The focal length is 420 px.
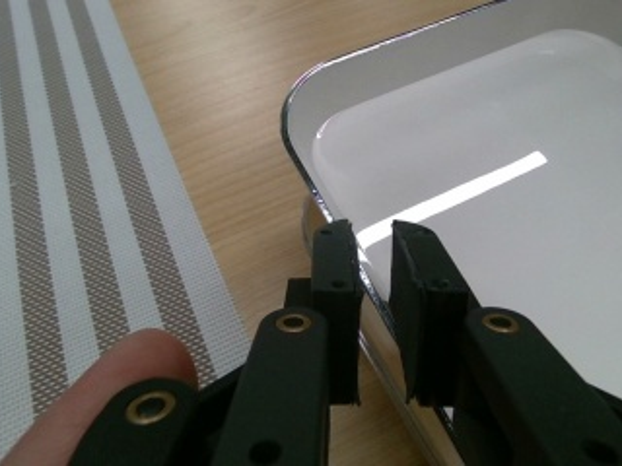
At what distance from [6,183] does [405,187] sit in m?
0.178

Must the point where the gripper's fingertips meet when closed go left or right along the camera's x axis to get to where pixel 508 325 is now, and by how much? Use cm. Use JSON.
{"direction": "right", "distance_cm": 1.7}

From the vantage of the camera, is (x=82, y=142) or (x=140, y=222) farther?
(x=82, y=142)

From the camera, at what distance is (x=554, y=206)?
0.507 ft

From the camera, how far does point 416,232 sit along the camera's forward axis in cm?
9.5

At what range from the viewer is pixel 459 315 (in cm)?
7.4

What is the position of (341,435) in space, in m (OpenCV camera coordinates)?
(0.010, 0.064, 0.132)

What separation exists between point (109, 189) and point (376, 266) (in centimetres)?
12.6

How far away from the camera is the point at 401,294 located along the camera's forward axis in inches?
3.45

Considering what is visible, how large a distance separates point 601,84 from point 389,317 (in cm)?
15.2

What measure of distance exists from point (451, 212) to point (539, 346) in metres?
0.100

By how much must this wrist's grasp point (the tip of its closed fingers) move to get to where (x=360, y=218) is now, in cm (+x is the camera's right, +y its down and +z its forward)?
(0.3, -1.3, 4.6)

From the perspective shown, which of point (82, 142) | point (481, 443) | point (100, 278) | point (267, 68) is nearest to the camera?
point (481, 443)

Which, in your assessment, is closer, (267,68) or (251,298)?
(251,298)

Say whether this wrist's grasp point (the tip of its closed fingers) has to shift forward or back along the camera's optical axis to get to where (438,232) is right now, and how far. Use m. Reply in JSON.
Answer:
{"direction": "forward", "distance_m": 0.040}

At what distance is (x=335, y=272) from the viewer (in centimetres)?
8.1

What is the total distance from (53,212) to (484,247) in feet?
0.585

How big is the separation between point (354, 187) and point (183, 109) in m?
0.113

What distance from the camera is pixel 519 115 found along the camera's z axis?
0.553 feet

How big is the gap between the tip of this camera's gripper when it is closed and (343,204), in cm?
5.1

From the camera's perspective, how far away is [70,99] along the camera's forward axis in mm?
232

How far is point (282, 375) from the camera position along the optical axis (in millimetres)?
59

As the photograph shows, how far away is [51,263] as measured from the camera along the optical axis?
172mm

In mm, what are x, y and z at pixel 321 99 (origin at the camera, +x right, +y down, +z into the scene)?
(4, -50, 158)

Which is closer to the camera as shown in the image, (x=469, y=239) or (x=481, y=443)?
(x=481, y=443)

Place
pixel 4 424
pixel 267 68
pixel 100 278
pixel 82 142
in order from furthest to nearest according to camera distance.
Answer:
pixel 267 68 > pixel 82 142 > pixel 100 278 > pixel 4 424

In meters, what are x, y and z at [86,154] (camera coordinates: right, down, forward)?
(-0.107, -0.038, 0.207)
